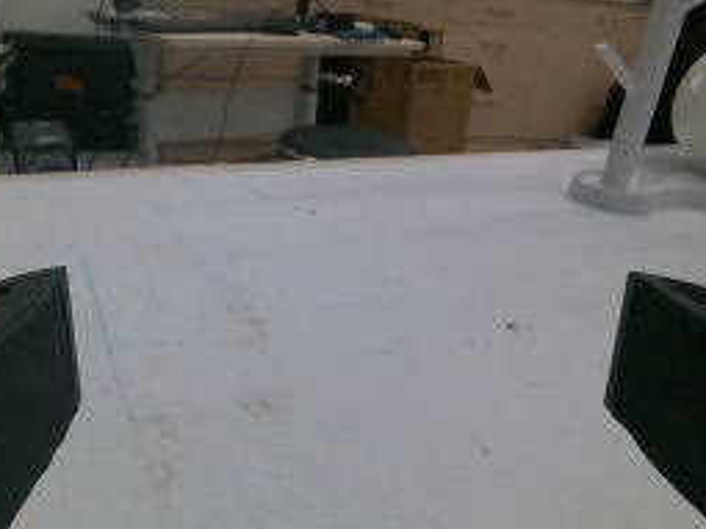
Between the surface at column 422, row 480 and the surface at column 483, row 397, how much farther out is the latter? In metres, please.
Answer: around 0.049m
the depth at the surface at column 496, row 170? In metres, please.
Answer: around 0.593m
I need the depth offset of the surface at column 563, row 128 relative to the surface at column 563, row 231, please. In metres, please.
Answer: around 2.418m
The surface at column 436, row 317 nearer to the lens than the surface at column 560, row 272? Answer yes or no.
Answer: yes
